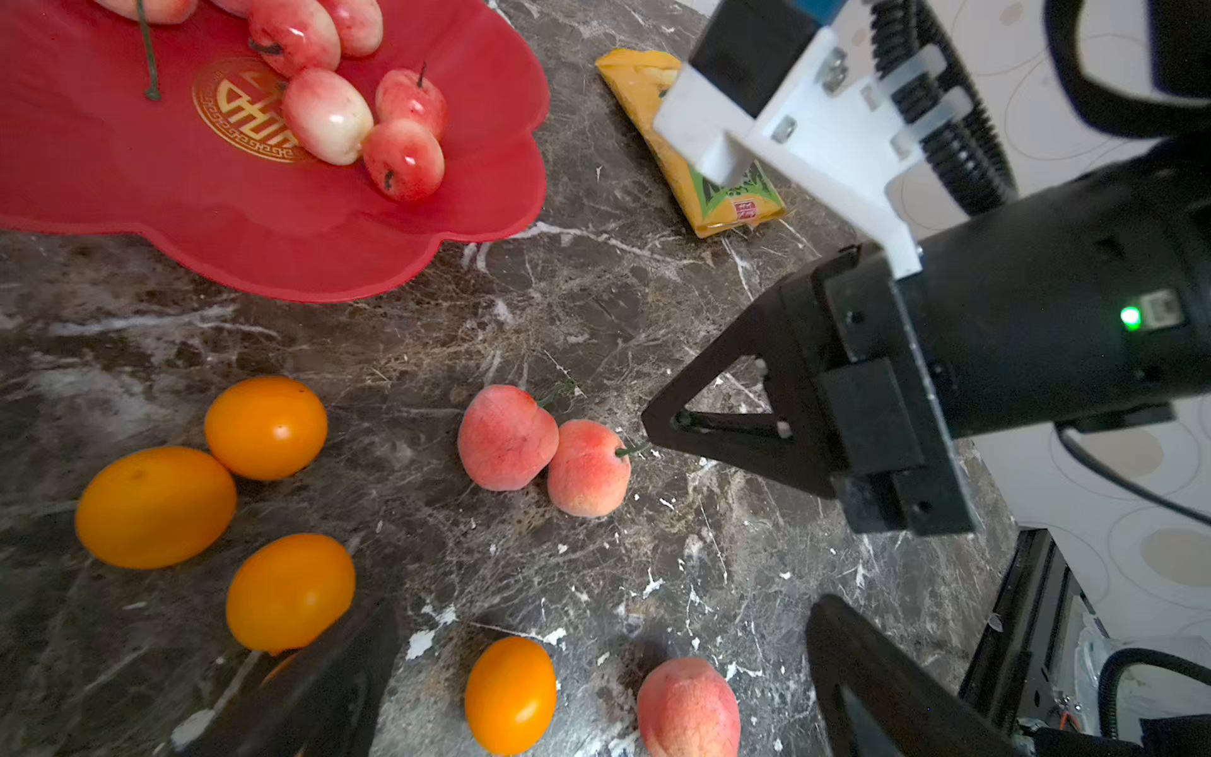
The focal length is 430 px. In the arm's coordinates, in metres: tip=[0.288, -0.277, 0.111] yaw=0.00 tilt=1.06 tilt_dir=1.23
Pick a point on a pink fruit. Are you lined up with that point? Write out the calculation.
Pink fruit: pixel (687, 700)
Where the gripper would land, going straight down: (473, 620)
Offset right in the picture ≈ 0.080 m
Offset up in the picture ≈ -0.026 m
Picture right, in the arm's axes = (cos(yaw), sin(yaw)) = (cos(0.00), sin(0.00)) = (1.000, 0.000)
Picture up, in the arm's axes = (-sin(yaw), cos(yaw)) = (0.000, 1.000)
Move = offset right × picture right + offset up × picture up = 0.080 × (1.000, 0.000) + (-0.026) × (0.000, 1.000) = (0.080, -0.026) m
Goal = tip + move = (0.288, -0.277) + (0.080, -0.026) = (0.368, -0.303) m
Distance to move = √(0.080² + (-0.026)²) = 0.084 m
Lined up (within 0.02 m)? 0.084 ≥ 0.02, so no
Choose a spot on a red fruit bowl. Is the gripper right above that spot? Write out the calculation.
Red fruit bowl: pixel (191, 169)
Where the gripper would land, going straight down: (473, 620)
Offset right in the picture ≈ -0.143 m
Offset up in the picture ≈ 0.157 m
Picture right, in the arm's axes = (cos(yaw), sin(yaw)) = (cos(0.00), sin(0.00)) = (1.000, 0.000)
Picture up, in the arm's axes = (-sin(yaw), cos(yaw)) = (0.000, 1.000)
Move = offset right × picture right + offset up × picture up = -0.143 × (1.000, 0.000) + 0.157 × (0.000, 1.000) = (-0.143, 0.157) m
Goal = tip + move = (0.288, -0.277) + (-0.143, 0.157) = (0.145, -0.120) m
Distance to move = √((-0.143)² + 0.157²) = 0.212 m
Lined up (within 0.02 m)? 0.212 ≥ 0.02, so no
